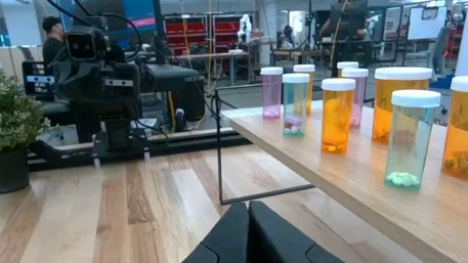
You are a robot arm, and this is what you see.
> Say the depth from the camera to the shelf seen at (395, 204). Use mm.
approximately 205 millimetres
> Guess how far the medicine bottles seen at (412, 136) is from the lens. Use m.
approximately 0.215 metres
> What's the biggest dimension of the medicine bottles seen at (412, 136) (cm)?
approximately 6.6 centimetres
